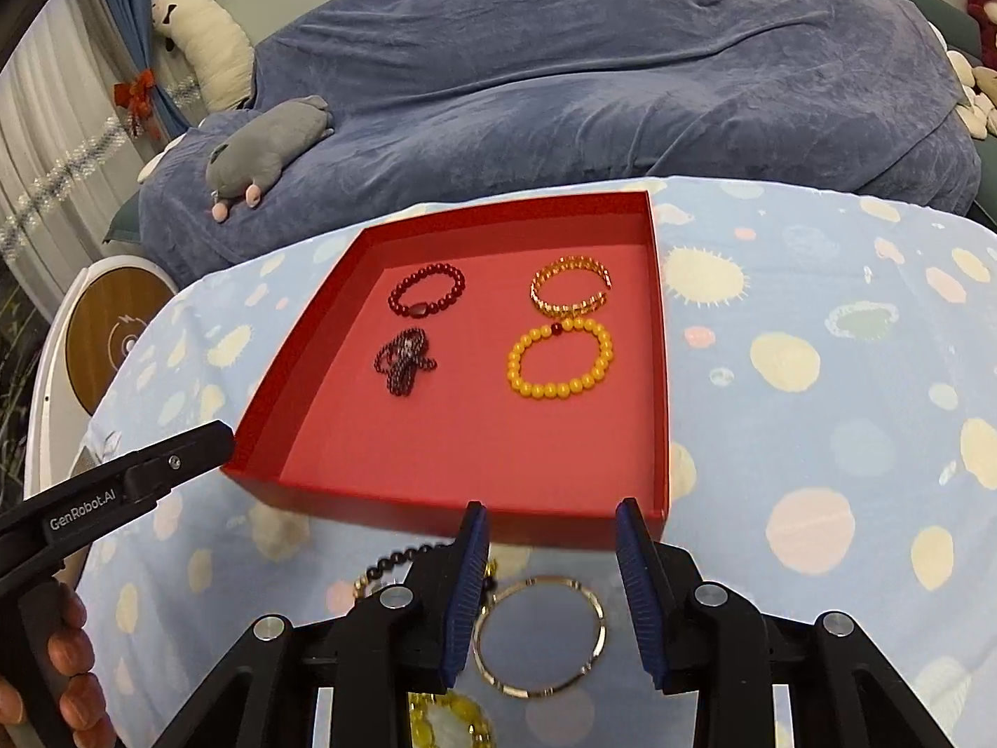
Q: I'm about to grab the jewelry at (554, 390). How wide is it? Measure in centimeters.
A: 6.6cm
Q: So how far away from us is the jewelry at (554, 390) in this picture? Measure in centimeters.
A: 24.7cm
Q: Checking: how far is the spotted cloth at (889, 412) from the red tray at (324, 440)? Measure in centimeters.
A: 35.8cm
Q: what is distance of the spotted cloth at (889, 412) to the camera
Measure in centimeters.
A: 20.1cm
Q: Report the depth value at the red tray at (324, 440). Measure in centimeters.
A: 26.1cm
